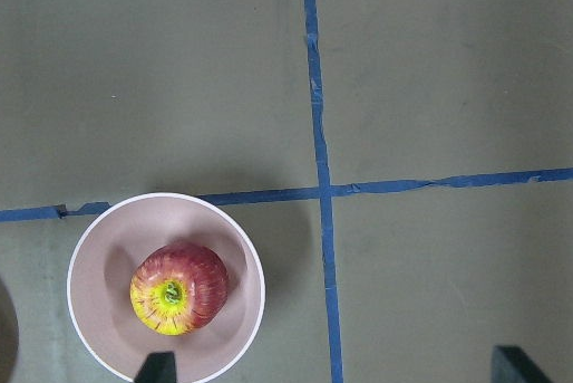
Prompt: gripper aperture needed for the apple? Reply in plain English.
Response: Maybe 7.4 centimetres.

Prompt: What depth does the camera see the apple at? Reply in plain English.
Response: 38.9 centimetres or so.

